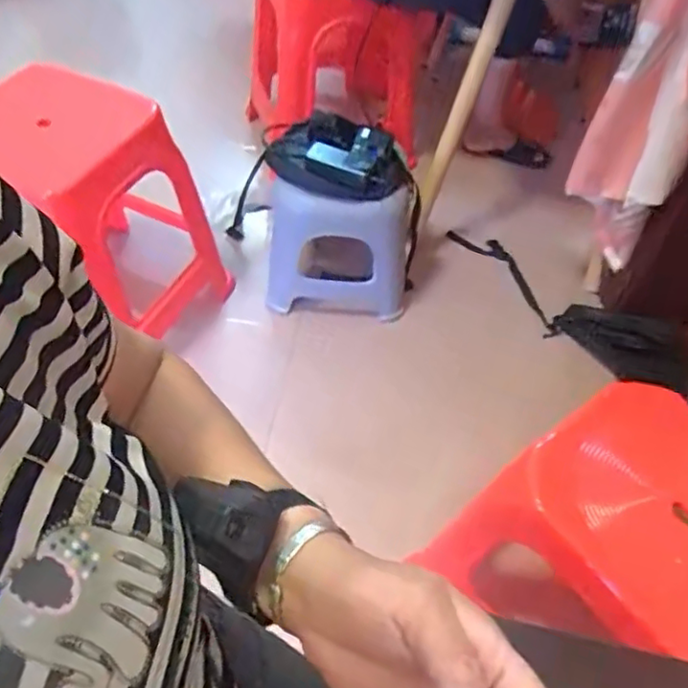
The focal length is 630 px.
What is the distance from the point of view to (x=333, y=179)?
1.15 metres

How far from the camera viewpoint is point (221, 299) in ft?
4.53

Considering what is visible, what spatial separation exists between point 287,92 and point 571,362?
0.92 metres

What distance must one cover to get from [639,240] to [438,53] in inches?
27.13

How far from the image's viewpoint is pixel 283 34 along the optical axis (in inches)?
53.43

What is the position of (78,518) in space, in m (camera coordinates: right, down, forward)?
(-0.101, 0.067, 0.239)

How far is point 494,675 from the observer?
27.0cm

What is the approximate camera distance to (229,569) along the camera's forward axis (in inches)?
12.53

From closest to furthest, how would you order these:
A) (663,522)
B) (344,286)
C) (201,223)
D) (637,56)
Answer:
1. (663,522)
2. (637,56)
3. (201,223)
4. (344,286)

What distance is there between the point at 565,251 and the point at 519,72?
43.4cm

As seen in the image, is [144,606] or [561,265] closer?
[144,606]

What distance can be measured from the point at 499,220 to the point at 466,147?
235 mm

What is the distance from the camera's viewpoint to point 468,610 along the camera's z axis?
0.29 m

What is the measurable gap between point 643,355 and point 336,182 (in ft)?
2.49

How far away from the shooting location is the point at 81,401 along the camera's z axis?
0.29m

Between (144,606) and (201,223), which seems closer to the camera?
(144,606)

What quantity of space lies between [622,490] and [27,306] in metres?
0.68

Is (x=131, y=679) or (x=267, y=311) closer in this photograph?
(x=131, y=679)

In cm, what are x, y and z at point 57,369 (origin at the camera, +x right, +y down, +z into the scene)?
(-12.3, 1.1, 27.0)

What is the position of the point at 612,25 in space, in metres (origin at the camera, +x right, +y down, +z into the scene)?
(0.576, -0.682, 1.342)

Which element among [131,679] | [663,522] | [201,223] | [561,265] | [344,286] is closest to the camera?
[131,679]

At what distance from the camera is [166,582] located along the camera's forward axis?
0.26m

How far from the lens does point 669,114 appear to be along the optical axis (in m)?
1.05
